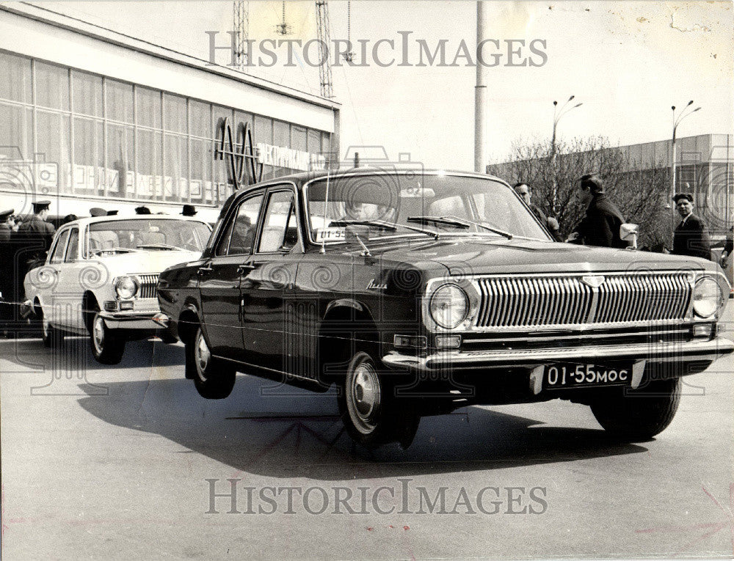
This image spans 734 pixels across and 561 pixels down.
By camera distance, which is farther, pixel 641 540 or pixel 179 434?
pixel 179 434

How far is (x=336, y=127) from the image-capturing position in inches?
1594

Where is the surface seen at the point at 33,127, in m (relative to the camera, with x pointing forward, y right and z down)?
(25.56, -8.84, -4.05)

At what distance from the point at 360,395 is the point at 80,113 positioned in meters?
24.0

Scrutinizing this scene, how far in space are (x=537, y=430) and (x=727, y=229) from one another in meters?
2.99

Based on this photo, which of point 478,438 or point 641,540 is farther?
point 478,438

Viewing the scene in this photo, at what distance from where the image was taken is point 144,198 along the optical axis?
98.6 feet

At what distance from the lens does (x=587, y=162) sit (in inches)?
1275

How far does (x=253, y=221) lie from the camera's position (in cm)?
731

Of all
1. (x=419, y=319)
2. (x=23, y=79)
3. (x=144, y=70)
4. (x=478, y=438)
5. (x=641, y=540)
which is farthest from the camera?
(x=144, y=70)

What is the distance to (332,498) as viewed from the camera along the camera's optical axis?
4.81 metres

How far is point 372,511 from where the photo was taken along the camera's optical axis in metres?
4.54

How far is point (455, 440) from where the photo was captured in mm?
6230

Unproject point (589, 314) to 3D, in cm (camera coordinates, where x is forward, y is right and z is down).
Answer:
(537, 124, 19)

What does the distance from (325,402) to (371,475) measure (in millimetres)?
2640

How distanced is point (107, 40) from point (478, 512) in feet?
84.7

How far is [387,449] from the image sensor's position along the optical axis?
233 inches

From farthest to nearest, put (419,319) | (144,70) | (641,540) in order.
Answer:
(144,70) → (419,319) → (641,540)

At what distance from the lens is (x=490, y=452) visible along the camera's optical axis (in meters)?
5.86

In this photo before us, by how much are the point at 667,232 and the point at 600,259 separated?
26.9 metres

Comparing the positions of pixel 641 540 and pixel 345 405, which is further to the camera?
pixel 345 405

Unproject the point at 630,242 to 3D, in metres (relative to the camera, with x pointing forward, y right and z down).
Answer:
(6.64, 1.82, -0.26)

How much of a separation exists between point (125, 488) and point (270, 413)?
7.90 feet
